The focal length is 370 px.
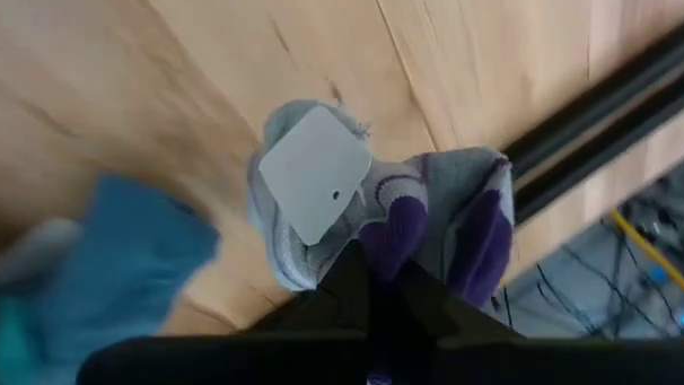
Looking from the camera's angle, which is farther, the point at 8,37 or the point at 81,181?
the point at 81,181

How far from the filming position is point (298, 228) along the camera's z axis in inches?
4.10

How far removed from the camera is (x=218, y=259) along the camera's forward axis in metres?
0.214

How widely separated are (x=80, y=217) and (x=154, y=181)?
0.123 feet

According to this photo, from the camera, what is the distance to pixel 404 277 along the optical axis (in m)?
0.081

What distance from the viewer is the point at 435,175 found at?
0.096 m

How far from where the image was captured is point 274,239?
11.2 centimetres

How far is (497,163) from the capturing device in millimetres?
95

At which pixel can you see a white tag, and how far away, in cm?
[313, 173], 10.5 cm

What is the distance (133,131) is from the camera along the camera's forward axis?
0.157 m

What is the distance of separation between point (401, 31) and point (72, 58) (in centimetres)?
13.9

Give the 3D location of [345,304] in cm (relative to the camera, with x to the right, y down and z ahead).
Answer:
(0.1, 2.1, 6.7)

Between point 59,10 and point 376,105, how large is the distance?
0.137 m

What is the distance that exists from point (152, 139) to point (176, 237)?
1.89 inches

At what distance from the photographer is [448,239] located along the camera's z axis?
9.4 cm

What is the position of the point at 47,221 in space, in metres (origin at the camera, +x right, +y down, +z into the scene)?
(-0.136, 0.014, 0.166)

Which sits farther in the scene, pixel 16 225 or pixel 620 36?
pixel 620 36

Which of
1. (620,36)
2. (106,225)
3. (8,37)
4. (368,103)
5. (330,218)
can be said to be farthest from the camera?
(620,36)
